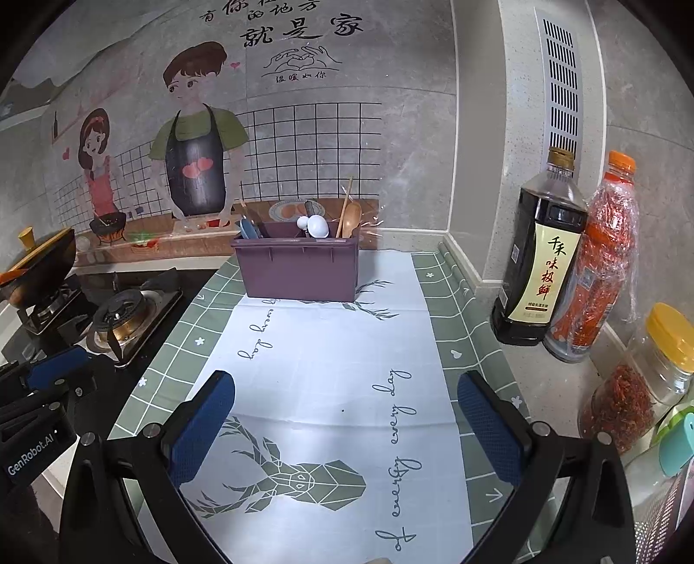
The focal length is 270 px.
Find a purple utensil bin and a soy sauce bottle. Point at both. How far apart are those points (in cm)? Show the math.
Purple utensil bin: at (285, 265), depth ~ 38.3 cm
Soy sauce bottle: at (553, 210), depth ~ 21.6 cm
Difference in the image plane ~ 31.8 cm
Depth difference = 38.3 - 21.6 = 16.7 cm
Distance = sqrt(difference in the image plane**2 + depth difference**2) = sqrt(31.8**2 + 16.7**2) = 35.9 cm
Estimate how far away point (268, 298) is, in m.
0.422
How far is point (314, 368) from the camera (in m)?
0.305
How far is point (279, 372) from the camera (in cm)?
30.0
